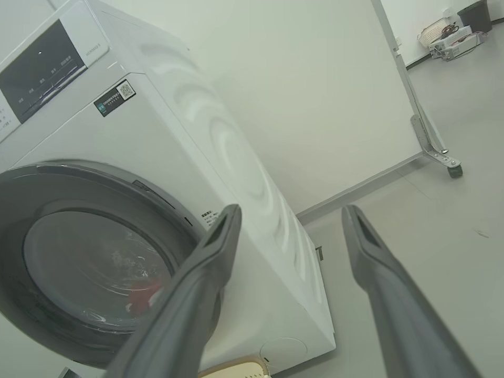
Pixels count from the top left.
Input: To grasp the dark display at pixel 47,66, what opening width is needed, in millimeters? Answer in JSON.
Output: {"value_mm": 73}
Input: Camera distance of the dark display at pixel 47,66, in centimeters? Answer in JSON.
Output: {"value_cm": 34.3}
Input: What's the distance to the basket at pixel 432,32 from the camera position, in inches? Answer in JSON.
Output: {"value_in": 91.7}
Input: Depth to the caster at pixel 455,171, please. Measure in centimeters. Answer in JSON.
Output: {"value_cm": 86.5}
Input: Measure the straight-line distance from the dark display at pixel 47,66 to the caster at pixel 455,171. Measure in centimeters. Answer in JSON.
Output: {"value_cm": 105.7}
